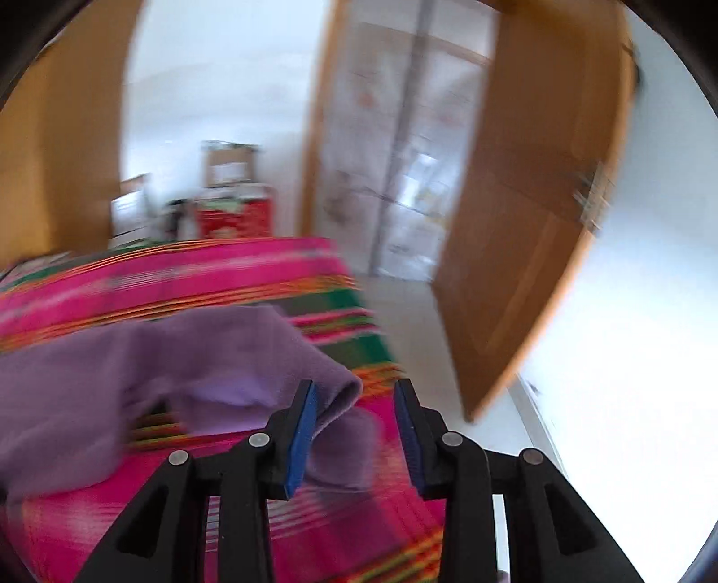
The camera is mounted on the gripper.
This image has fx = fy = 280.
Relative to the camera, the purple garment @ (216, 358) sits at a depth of 16.9 centimeters.
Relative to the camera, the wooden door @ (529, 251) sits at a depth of 79.5 centimeters.
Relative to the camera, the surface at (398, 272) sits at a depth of 171.1 centimeters.
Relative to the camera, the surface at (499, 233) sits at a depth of 101.5 centimeters.
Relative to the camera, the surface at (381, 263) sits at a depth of 166.8 centimeters.
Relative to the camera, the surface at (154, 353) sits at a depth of 16.0 centimeters.
